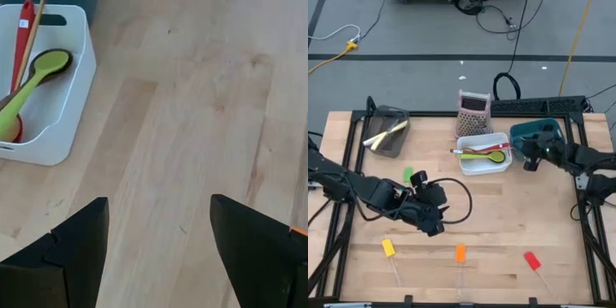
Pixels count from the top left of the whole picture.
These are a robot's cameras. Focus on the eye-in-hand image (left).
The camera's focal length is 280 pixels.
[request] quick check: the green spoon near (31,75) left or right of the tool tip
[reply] Left!
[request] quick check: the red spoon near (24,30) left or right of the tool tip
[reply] Left!
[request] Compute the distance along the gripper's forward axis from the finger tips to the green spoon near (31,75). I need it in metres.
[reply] Close to 0.282 m.
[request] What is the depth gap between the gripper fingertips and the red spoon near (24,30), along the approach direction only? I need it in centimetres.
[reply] The red spoon near (24,30): 28.2 cm.
